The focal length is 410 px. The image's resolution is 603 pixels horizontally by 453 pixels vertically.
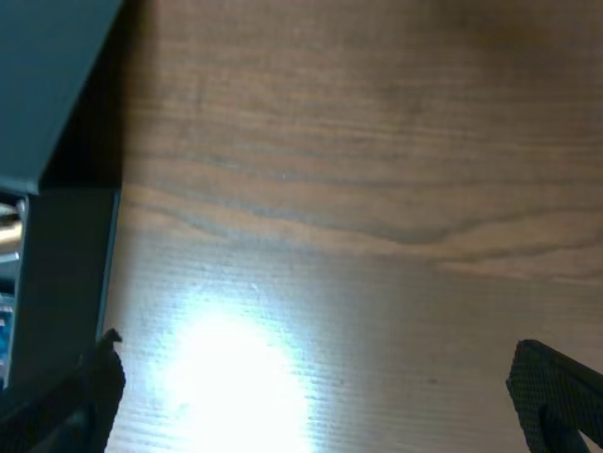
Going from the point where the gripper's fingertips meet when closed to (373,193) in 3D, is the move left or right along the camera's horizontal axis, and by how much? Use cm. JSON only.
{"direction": "right", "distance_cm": 4.5}

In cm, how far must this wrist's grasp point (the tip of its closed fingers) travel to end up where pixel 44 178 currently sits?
18.5

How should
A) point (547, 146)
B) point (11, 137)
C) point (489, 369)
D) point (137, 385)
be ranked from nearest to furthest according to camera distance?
point (11, 137), point (547, 146), point (489, 369), point (137, 385)

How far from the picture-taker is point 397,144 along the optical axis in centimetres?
26.2

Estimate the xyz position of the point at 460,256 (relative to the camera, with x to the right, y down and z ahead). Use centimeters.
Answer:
(10.5, 1.9, 26.7)

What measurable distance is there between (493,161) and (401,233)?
0.07 metres

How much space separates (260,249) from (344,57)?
137 mm

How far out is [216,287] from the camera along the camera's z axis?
285 mm

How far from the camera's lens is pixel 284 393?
29.0 centimetres

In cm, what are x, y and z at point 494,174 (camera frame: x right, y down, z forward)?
(12.5, -3.4, 25.9)

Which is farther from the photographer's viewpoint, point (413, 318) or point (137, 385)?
point (137, 385)

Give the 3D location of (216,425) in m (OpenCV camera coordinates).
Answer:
(-0.061, 0.145, 0.298)

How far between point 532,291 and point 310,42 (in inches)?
8.57

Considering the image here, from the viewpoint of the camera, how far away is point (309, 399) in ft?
0.95

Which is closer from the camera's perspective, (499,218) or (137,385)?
(499,218)

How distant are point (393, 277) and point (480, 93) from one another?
130 mm

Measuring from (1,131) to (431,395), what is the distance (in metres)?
0.30

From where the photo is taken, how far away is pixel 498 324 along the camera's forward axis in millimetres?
270

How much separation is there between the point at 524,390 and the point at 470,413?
223 millimetres

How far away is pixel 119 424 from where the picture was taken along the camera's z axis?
0.30m

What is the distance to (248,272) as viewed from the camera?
282 mm

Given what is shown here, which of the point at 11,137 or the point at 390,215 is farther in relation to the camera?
the point at 390,215

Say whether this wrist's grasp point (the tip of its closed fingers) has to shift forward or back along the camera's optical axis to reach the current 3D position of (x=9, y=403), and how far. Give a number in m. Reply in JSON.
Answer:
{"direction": "back", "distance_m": 0.029}

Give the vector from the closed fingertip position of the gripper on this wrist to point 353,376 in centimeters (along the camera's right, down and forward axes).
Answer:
(3.4, 7.0, 18.9)

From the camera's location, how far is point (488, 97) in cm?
25.3

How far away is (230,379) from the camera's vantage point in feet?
0.96

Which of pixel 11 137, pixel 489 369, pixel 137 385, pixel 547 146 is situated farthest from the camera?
pixel 137 385
